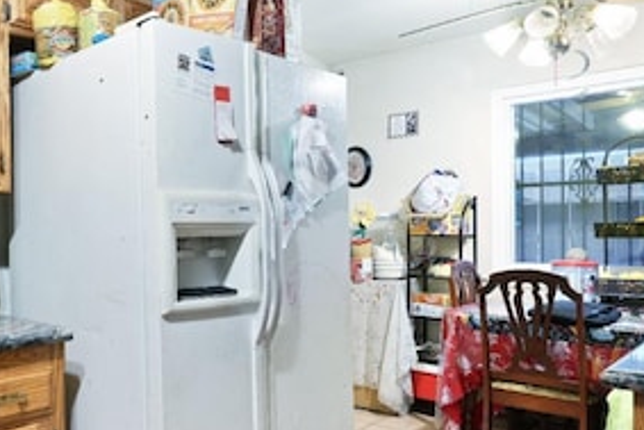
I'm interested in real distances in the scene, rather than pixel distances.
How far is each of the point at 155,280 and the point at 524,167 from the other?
3.78 meters

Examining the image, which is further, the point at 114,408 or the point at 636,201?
the point at 636,201

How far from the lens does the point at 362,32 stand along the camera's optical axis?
447 cm

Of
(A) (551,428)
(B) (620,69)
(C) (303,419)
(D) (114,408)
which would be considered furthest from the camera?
(B) (620,69)

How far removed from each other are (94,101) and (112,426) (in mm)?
904

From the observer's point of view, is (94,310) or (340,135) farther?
(340,135)

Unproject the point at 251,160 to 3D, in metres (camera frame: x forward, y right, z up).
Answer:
(1.72, -0.22, 0.15)

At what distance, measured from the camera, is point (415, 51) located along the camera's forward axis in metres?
4.91

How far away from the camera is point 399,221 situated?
15.9ft

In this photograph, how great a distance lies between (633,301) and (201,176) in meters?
3.03

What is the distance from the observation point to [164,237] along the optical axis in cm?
144

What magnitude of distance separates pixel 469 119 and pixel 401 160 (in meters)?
0.54

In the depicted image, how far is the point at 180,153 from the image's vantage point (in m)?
1.51

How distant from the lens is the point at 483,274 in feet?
15.3

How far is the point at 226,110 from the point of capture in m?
1.65

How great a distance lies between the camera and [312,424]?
1.96 metres

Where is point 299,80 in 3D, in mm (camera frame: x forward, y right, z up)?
(1933, -96, 417)

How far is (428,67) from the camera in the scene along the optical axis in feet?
16.0

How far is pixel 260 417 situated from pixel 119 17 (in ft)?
4.48

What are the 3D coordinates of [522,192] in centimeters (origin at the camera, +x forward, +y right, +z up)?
(475, 130, 14)

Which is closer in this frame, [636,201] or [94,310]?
[94,310]

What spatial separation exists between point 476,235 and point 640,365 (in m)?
3.53

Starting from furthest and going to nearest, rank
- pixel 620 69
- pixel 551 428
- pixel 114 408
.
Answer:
pixel 620 69
pixel 551 428
pixel 114 408
